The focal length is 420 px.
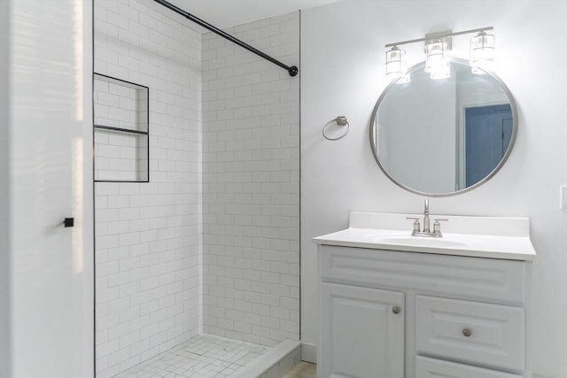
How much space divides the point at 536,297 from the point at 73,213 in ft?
6.96

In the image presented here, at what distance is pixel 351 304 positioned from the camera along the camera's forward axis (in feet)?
6.33

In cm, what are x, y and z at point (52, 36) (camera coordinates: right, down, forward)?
(-63, -42, 114)

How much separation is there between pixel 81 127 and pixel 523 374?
178 centimetres

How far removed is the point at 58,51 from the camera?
1151 mm

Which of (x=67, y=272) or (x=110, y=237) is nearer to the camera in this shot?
(x=67, y=272)

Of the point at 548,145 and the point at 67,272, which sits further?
the point at 548,145

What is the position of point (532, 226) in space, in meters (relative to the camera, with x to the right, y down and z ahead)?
(1.25, 0.19, 2.09)

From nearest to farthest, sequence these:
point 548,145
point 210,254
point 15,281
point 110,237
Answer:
point 15,281, point 548,145, point 110,237, point 210,254

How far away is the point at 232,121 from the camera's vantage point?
116 inches

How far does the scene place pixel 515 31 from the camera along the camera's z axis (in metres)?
2.12

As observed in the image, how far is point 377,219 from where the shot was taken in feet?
7.89

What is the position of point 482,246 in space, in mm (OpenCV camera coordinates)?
(852, 247, 1785)

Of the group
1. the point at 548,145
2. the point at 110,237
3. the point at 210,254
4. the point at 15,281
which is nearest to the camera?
the point at 15,281

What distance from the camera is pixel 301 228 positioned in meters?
2.71

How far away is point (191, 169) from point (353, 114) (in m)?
1.23

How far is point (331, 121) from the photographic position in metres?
2.58

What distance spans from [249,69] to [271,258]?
1.31 m

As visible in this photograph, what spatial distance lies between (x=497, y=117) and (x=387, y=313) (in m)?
1.16

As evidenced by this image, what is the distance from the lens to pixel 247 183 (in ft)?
9.51

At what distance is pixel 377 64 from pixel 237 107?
1014 mm

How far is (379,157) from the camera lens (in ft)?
7.98

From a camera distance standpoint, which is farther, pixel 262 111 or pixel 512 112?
pixel 262 111
